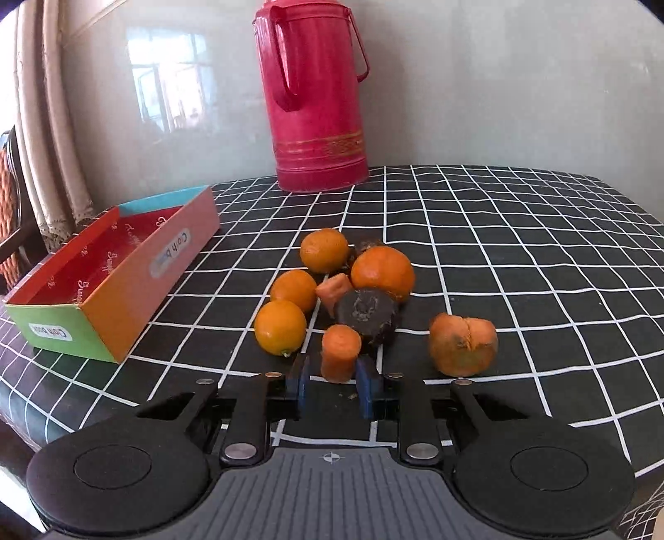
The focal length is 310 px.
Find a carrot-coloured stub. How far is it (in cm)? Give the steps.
Position in the image: (342, 344)
Endpoints: (321, 352), (358, 355)
Size in pixels = √((358 − 321)² + (355 − 352)²) = 37 px
True size ≈ 1.6 cm
Depth = focal length × true size ÷ size in pixels = 310 × 1.6 ÷ 37 = 13.4 cm
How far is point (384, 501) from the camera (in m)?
0.043
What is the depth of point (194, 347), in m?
0.197
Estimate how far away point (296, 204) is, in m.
0.398
